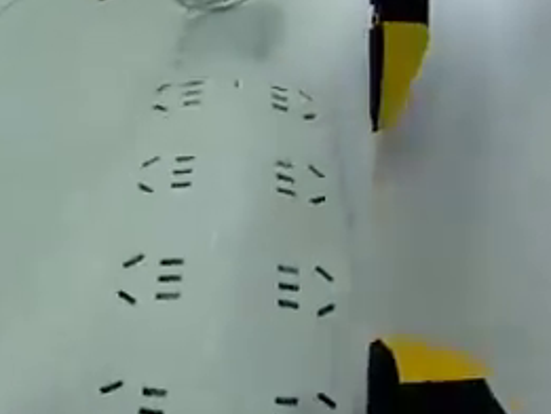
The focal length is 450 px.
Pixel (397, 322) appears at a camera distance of 18 cm.
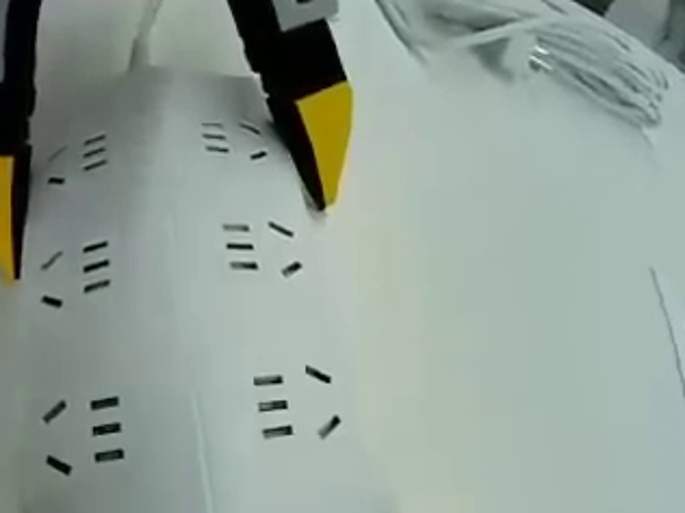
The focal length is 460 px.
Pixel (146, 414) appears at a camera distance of 9 cm.
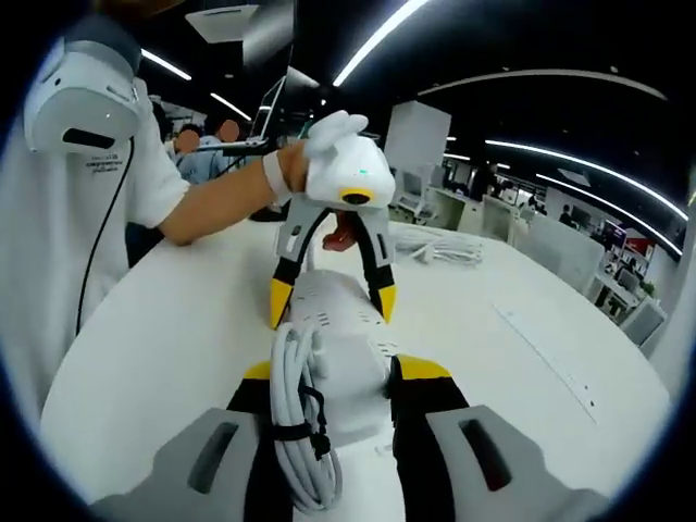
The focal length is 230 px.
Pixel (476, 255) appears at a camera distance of 49 cm.
